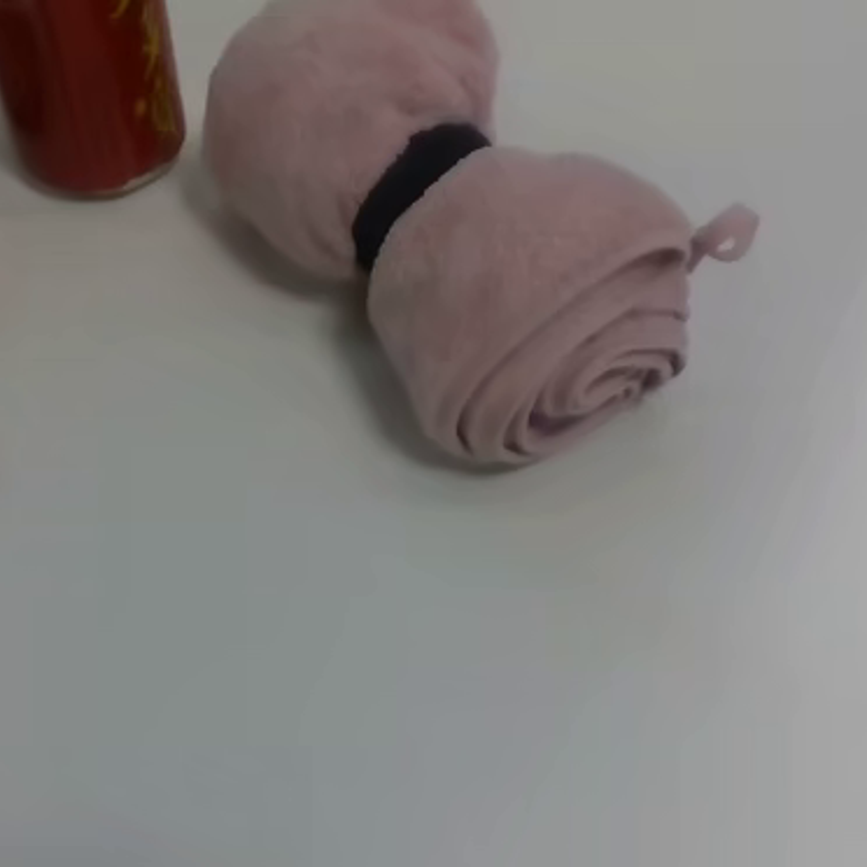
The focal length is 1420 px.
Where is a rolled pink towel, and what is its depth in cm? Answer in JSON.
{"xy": [464, 257], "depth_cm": 39.8}
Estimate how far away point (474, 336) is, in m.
0.397
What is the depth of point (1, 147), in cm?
53.2
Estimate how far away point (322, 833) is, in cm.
36.3
